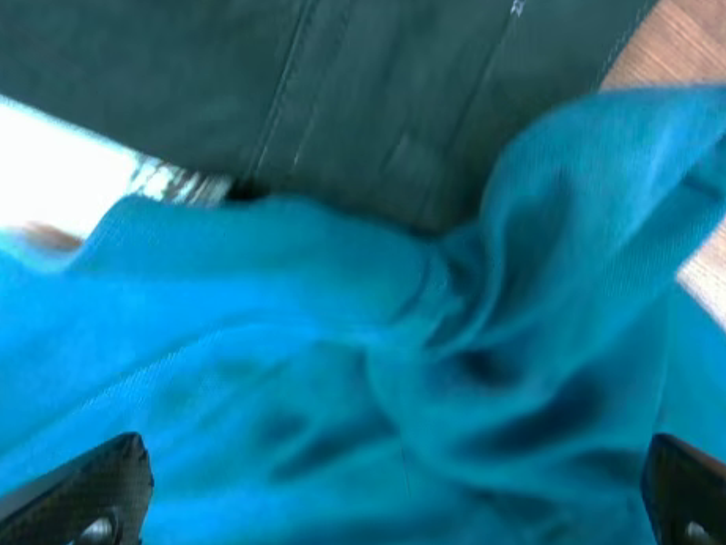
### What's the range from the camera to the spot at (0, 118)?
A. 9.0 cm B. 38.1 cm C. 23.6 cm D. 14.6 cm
D

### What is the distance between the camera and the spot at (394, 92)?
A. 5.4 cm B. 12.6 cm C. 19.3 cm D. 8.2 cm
B

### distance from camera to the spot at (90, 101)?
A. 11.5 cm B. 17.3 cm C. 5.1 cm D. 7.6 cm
A

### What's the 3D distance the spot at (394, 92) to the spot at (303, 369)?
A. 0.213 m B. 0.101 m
B

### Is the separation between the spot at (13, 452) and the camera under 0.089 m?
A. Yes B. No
B

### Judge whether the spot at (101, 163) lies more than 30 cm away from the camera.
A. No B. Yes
A

